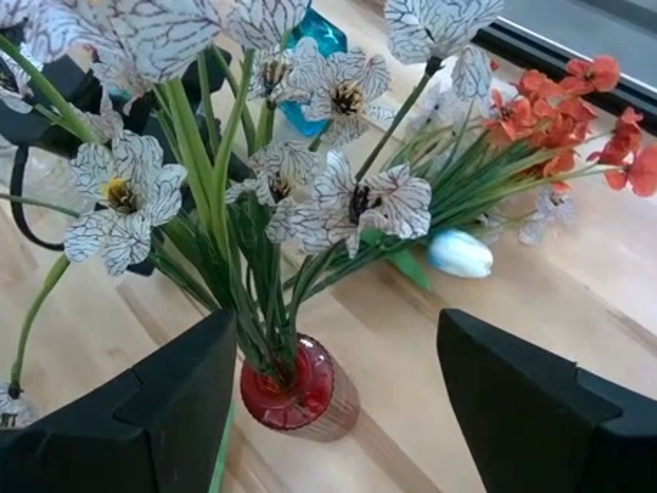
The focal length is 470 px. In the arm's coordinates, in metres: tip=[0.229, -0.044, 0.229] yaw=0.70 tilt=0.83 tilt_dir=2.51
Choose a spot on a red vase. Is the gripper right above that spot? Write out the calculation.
Red vase: at (289, 393)
Where the gripper would land: (407, 425)
Offset right in the image ≈ -0.052 m
Offset up in the image ≈ 0.006 m
Image right, in the arm's axes = (cos(yaw), sin(yaw)) = (cos(0.70), sin(0.70)) = (0.765, 0.644)
Image up, in the arm's axes = (-sin(yaw), cos(yaw)) = (-0.644, 0.765)
Move = offset right × image right + offset up × image up = -0.052 × (0.765, 0.644) + 0.006 × (-0.644, 0.765) = (-0.044, -0.029) m
Target = tip + move = (0.229, -0.044) + (-0.044, -0.029) = (0.185, -0.073) m
Length of the move = √((-0.044)² + (-0.029)²) = 0.053 m
Lined up (within 0.02 m)? 0.053 ≥ 0.02, so no
